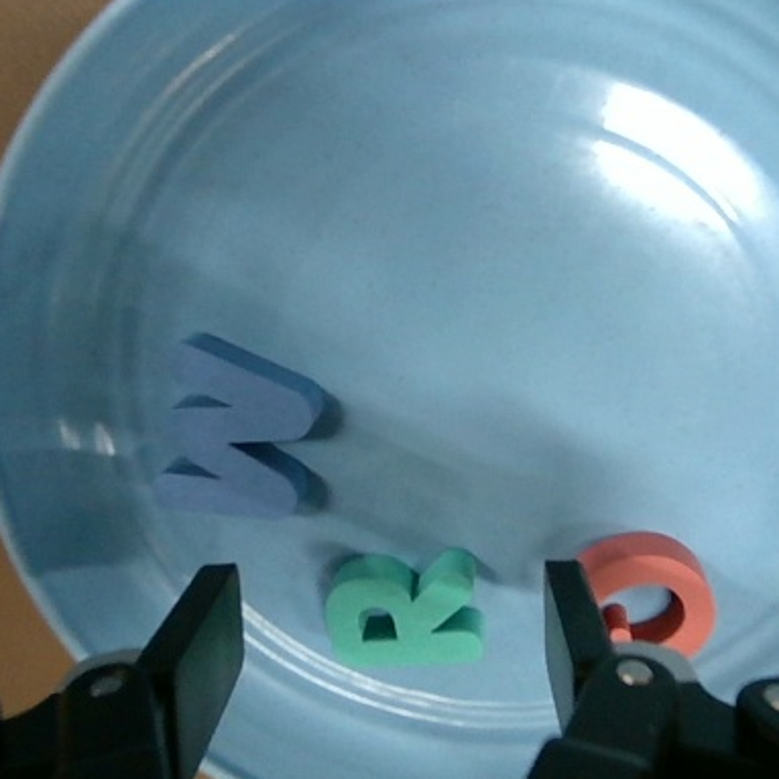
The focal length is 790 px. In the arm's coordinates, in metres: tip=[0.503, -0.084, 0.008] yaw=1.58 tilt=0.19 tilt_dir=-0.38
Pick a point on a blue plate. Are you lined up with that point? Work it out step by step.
Blue plate: pixel (603, 261)
Going straight down, the gripper lands at: (393, 581)
Error right in the picture ≈ 0.042 m
Error up in the picture ≈ 0.069 m
Picture right, in the arm's axes = (cos(yaw), sin(yaw)) = (cos(1.58), sin(1.58)) = (-0.009, 1.000)
Picture up, in the arm's axes = (-sin(yaw), cos(yaw)) = (-1.000, -0.009)
Move = error right × picture right + error up × picture up = 0.042 × (-0.009, 1.000) + 0.069 × (-1.000, -0.009) = (-0.069, 0.041) m
New position = tip + move = (0.503, -0.084) + (-0.069, 0.041) = (0.434, -0.043) m
Length of the move = √((-0.069)² + 0.041²) = 0.080 m
Lined up (within 0.02 m)? 0.080 ≥ 0.02, so no
